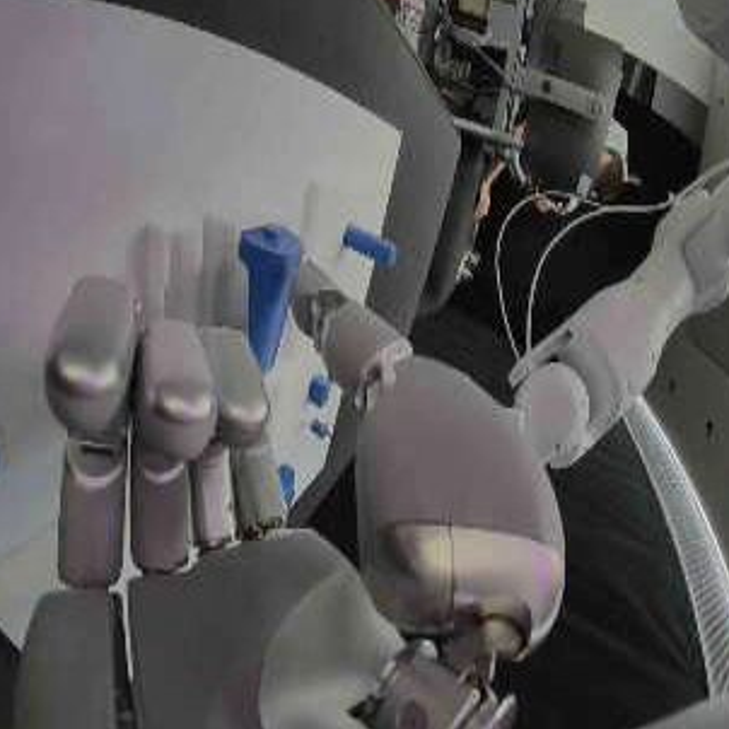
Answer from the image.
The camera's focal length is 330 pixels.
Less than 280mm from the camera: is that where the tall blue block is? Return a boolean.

true

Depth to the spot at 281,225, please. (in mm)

183

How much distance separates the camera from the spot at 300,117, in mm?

163

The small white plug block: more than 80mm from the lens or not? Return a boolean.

small white plug block not found

